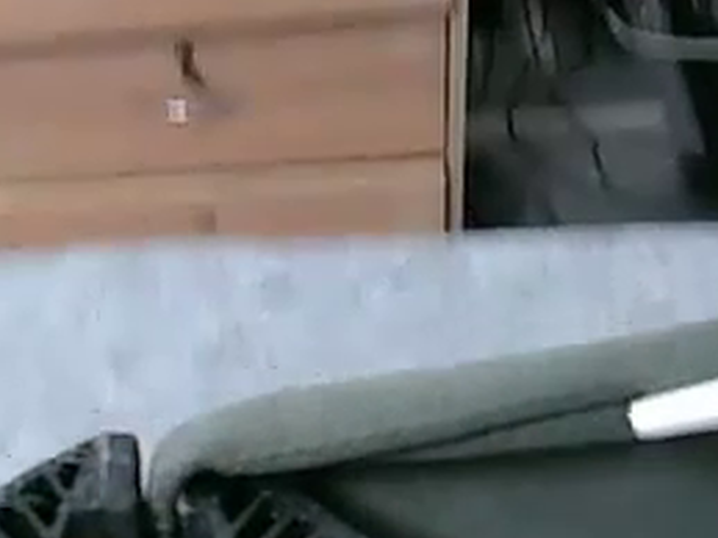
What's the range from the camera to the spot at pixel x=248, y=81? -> 105.6 cm
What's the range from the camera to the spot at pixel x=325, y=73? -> 104.9 cm
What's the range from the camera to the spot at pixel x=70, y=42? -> 103.1 cm
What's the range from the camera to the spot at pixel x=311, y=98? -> 106.6 cm
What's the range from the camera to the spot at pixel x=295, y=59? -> 104.1 cm
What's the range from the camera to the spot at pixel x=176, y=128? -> 108.9 cm
